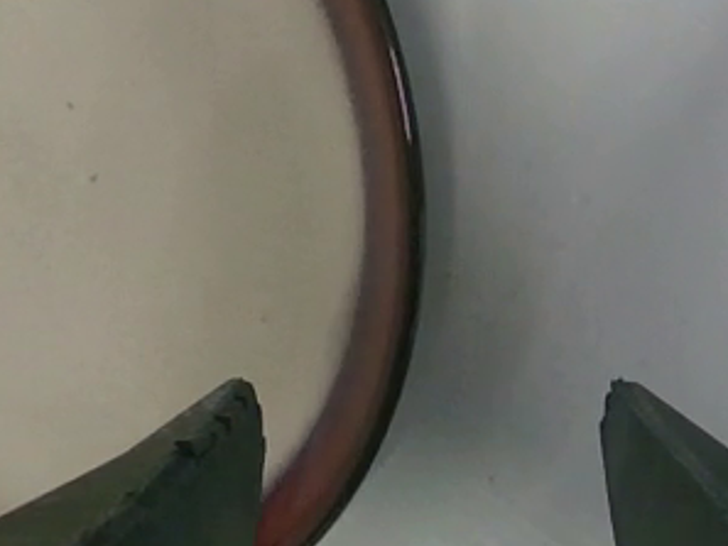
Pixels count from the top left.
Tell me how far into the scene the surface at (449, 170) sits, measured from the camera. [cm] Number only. 17.9
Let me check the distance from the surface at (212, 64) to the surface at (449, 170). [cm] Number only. 5.0
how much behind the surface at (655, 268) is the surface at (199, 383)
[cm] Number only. 4.5
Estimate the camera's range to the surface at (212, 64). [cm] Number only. 18.7
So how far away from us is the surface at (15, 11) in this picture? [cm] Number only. 20.5
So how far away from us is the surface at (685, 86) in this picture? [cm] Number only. 15.7
